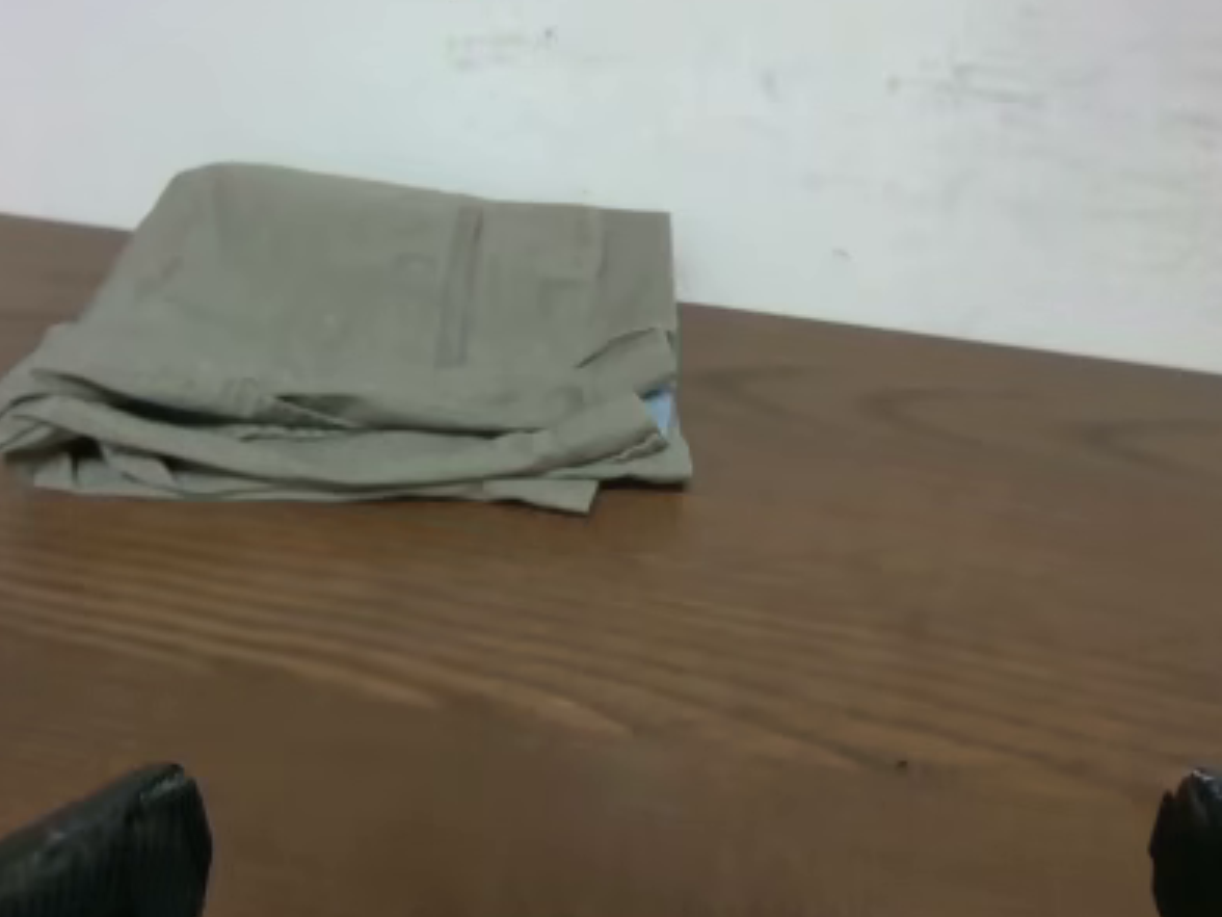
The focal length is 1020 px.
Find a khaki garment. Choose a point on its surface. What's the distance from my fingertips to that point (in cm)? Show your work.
Where the fingertips would meet: pixel (679, 826), depth ~ 9.5 cm
Khaki garment: pixel (347, 338), depth ~ 48.1 cm
Forward = object depth - fingertip depth = 48.1 - 9.5 = 38.6 cm
Right of the fingertips ~ -16.2 cm
Down from the fingertips ~ -9.6 cm
Total distance = sqrt(forward**2 + right**2 + down**2) = sqrt(38.6**2 + (-16.2)**2 + (-9.6)**2) = 42.9 cm
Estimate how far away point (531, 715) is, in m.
0.33
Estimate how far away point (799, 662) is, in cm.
36.0
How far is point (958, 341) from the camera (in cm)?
61.4
